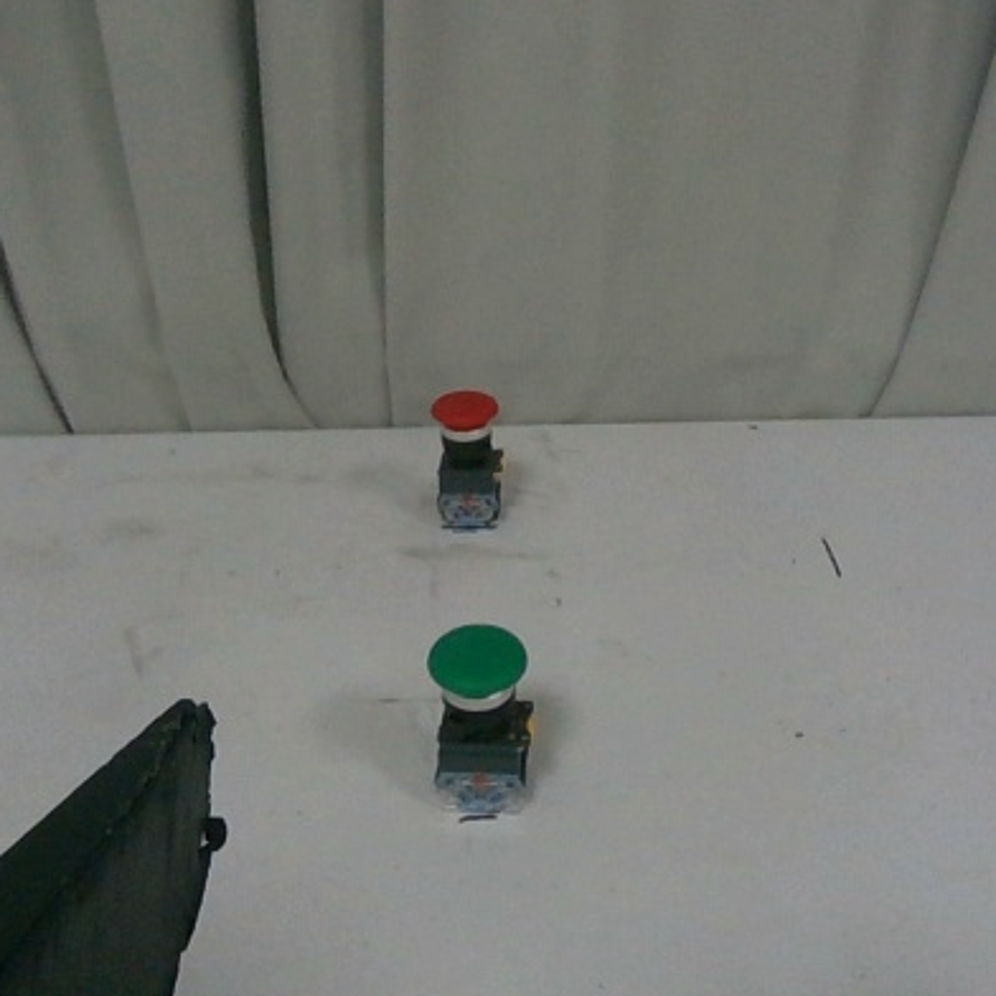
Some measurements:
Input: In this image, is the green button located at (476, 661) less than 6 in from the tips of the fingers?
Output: no
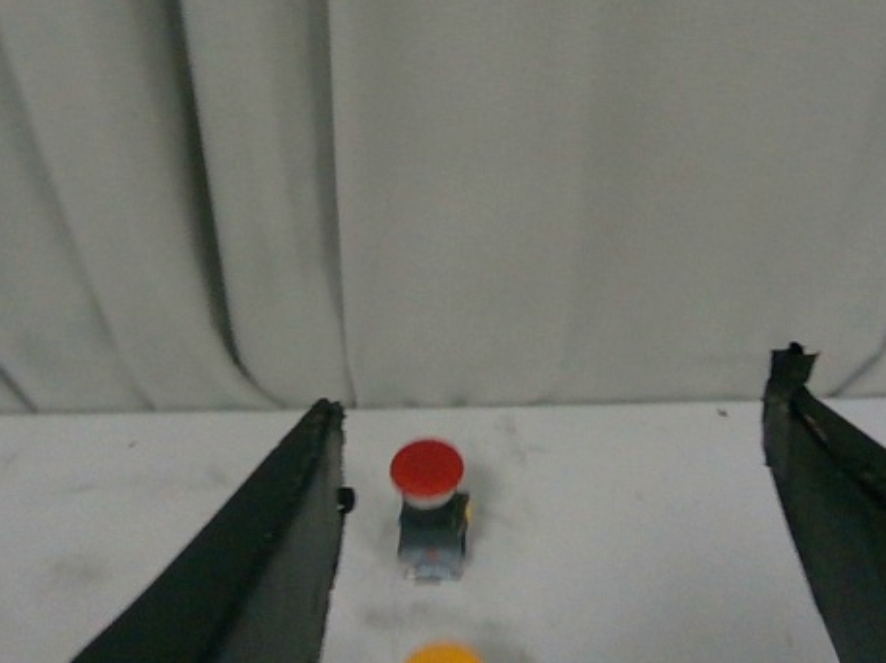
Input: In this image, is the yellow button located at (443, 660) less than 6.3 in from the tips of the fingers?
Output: no
